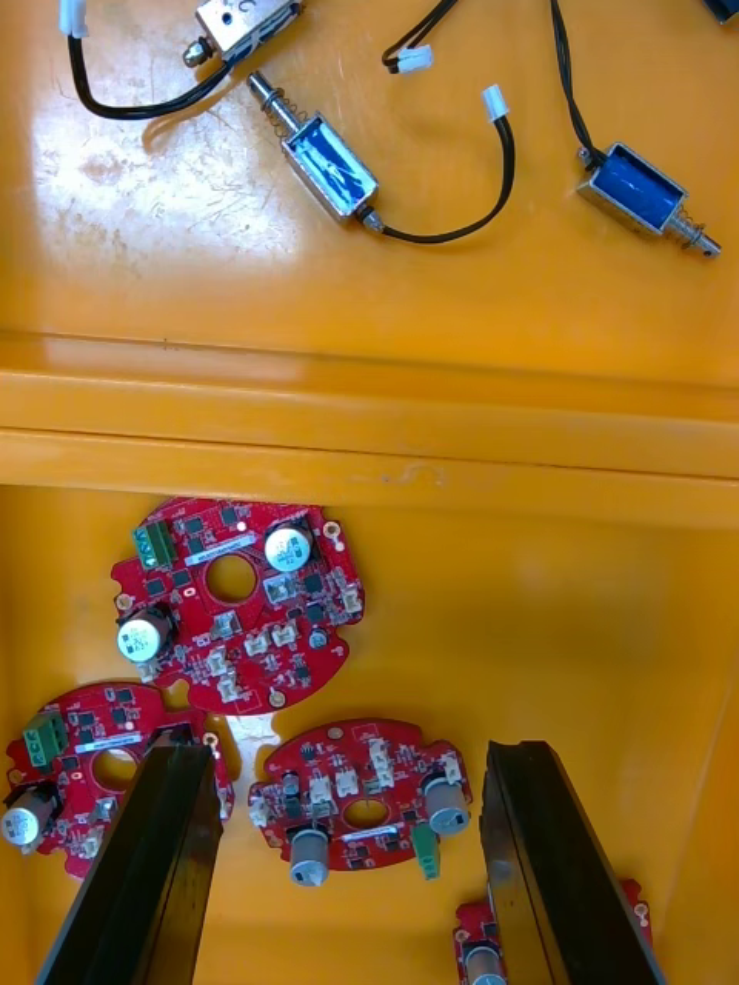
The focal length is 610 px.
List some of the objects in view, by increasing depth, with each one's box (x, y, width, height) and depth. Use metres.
- red circuit board: [112, 499, 251, 215], 0.228 m
- red circuit board: [249, 719, 224, 152], 0.245 m
- red circuit board: [6, 682, 228, 197], 0.247 m
- red circuit board: [453, 900, 47, 85], 0.277 m

